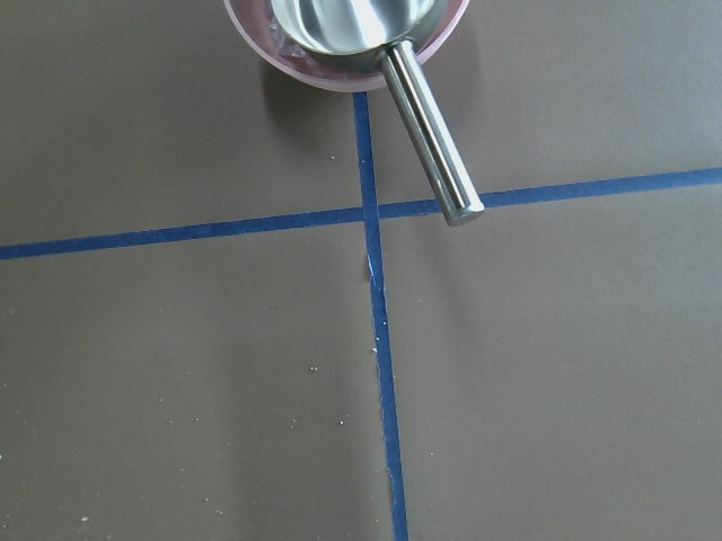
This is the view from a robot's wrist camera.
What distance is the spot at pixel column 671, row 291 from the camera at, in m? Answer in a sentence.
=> I'd estimate 0.341 metres.
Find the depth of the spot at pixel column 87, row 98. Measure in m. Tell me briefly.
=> Somewhere near 0.382 metres.
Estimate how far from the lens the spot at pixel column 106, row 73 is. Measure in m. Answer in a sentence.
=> Its depth is about 0.380 metres.
